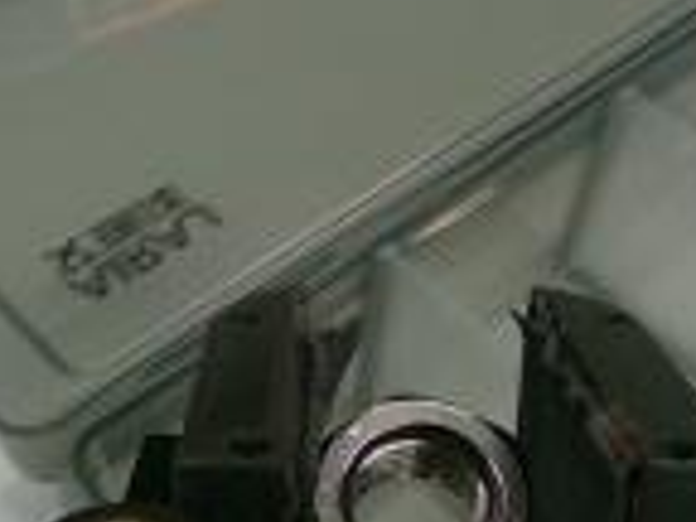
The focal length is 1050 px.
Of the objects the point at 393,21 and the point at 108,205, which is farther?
the point at 393,21

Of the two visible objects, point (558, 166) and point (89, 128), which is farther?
point (89, 128)

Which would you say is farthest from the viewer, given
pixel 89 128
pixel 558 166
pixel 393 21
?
pixel 393 21

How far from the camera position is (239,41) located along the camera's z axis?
0.22 metres

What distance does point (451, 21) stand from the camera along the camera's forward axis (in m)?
0.22

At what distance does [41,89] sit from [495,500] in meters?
0.14

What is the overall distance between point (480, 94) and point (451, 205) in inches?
2.43

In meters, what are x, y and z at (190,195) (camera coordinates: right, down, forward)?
(-0.028, -0.011, 0.186)

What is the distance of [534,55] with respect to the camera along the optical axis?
8.55 inches

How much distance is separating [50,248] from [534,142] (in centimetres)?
8.0

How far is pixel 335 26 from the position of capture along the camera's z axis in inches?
8.75

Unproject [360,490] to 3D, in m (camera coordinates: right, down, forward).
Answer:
(0.001, 0.021, 0.095)

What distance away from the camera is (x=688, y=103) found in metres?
0.20

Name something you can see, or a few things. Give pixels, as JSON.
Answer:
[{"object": "steel hex nut", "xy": [422, 495]}]

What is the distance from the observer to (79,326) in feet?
0.52

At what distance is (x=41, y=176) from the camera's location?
0.616 ft

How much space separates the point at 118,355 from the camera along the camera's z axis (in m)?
0.15

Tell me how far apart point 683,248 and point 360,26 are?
0.09 metres
